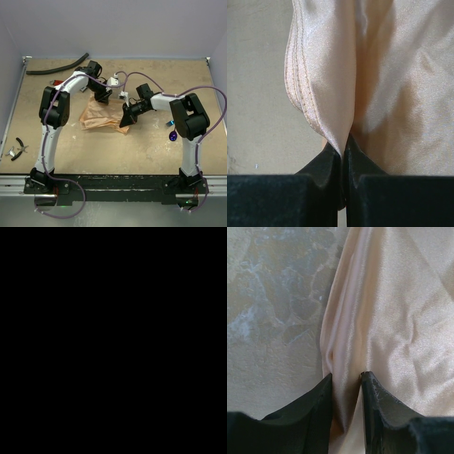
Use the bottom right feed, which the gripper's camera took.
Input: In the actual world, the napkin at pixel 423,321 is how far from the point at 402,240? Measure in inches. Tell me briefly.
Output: About 2.4 inches.
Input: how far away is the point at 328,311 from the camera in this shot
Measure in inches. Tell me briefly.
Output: 5.8 inches from the camera.
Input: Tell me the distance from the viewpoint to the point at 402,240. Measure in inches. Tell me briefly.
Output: About 5.6 inches from the camera.
